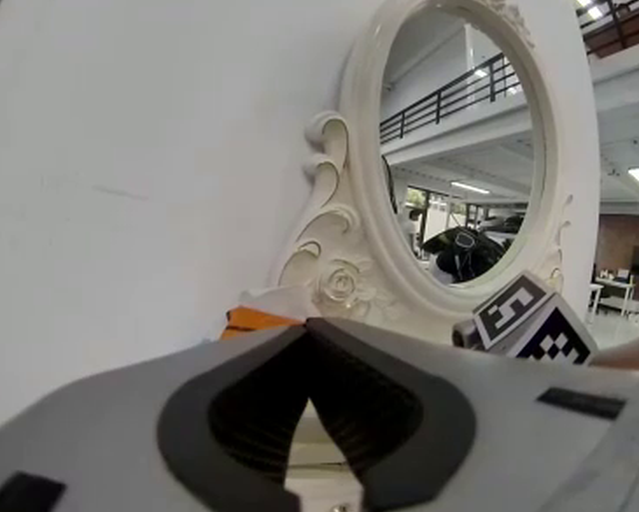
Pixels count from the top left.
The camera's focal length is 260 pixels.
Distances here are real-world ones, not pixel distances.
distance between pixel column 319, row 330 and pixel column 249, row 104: 32.5 centimeters
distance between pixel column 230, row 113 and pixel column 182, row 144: 7.8 centimeters
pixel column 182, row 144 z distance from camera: 30.0 centimeters
